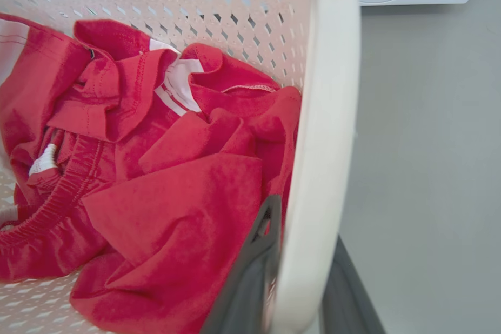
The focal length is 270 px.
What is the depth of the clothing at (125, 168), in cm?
17.5
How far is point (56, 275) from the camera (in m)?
0.186
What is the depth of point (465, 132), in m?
0.213
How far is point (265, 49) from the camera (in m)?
0.172
